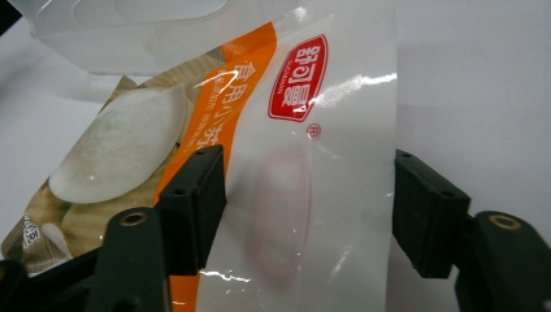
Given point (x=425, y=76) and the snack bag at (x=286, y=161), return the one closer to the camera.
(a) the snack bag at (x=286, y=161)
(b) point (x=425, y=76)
a
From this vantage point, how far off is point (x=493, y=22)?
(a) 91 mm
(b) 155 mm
b
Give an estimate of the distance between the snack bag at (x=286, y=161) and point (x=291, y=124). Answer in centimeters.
1.4 cm
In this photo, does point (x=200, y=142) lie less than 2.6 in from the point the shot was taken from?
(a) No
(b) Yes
a
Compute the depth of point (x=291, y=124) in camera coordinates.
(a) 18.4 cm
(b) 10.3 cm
b
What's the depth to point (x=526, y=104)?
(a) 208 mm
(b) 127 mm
b
